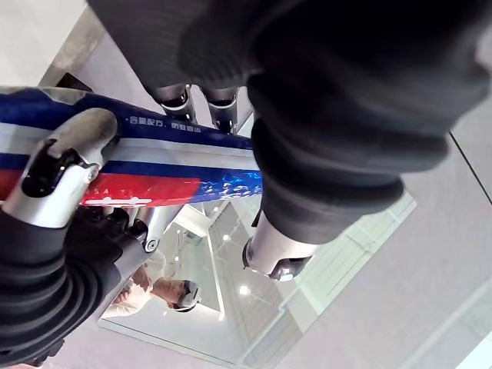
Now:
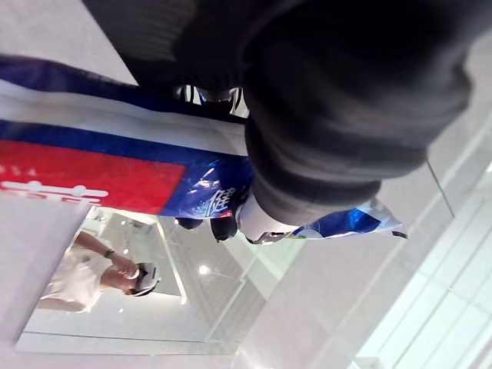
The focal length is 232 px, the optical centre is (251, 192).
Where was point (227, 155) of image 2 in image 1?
moved
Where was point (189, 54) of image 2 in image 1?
on the gripper
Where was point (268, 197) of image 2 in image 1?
on the gripper
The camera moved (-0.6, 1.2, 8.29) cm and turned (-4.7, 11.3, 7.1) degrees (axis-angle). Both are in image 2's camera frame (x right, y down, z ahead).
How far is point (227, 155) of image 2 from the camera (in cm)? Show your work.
Match in image 1: it moved, so can't triangulate
Estimated depth ~ 10.0 cm
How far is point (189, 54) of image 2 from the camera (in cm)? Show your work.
Match in image 1: it moves with the camera, so can't triangulate
Estimated depth ~ 6.9 cm
